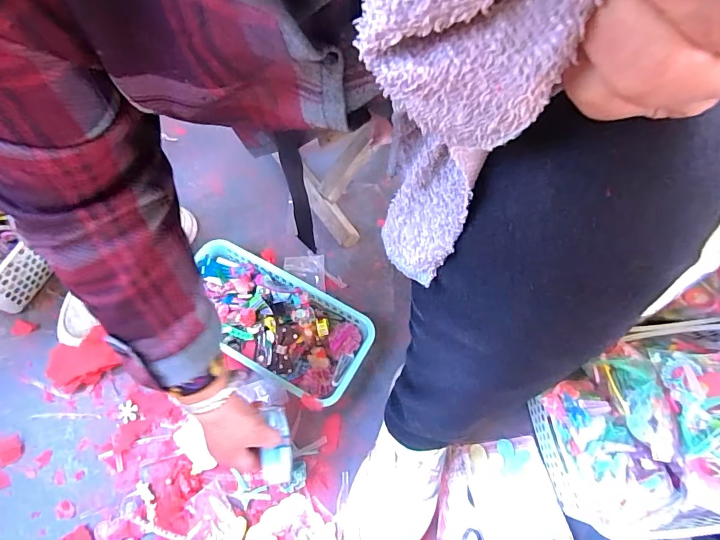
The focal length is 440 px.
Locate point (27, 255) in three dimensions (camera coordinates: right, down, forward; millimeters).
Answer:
(-431, -18, 560)

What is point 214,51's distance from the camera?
6.27 inches

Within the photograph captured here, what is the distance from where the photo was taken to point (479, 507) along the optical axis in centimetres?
50.2

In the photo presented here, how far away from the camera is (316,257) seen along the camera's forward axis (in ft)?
2.145

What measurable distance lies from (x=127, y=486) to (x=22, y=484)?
126 mm

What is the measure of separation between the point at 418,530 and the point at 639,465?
230mm

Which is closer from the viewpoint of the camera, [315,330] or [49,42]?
[49,42]

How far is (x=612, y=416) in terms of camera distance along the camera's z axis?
447 millimetres

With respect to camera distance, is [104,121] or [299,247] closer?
[104,121]

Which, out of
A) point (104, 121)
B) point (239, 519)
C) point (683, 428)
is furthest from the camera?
point (239, 519)

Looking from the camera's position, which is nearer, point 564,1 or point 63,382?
point 564,1

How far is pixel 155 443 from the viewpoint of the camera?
0.527 meters

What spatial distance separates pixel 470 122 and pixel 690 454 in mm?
454

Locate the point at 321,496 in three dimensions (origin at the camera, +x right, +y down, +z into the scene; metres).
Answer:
(-0.046, 0.266, 0.506)

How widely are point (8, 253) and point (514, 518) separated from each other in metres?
0.694

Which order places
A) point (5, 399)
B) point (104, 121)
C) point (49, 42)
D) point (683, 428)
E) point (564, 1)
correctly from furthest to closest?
point (5, 399), point (683, 428), point (104, 121), point (49, 42), point (564, 1)

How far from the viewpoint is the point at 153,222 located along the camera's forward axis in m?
0.324

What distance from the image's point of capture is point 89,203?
0.922ft

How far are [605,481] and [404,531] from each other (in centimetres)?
20.5

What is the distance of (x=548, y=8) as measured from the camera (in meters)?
0.100

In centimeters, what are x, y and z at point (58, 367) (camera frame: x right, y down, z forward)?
(-39.5, 12.8, 56.0)

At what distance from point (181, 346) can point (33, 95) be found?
8.54 inches

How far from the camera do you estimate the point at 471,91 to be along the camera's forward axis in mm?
117
